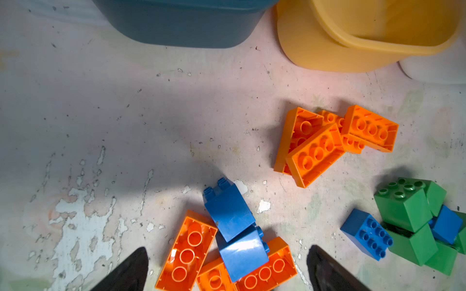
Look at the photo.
Prompt: Turned a quarter turn counterclockwise, would the blue lego at (361, 227) sit above the orange lego at (196, 234) in the picture?
Response: Yes.

Prompt: If I add a logo on one half, which half makes it overlap the green brick at (400, 200), right or left?
Response: Right.

Prompt: If the gripper were directly over the orange lego at (196, 234) but should be over the blue lego at (361, 227), which way should it shift to correct the error, right or left?
Response: Right.

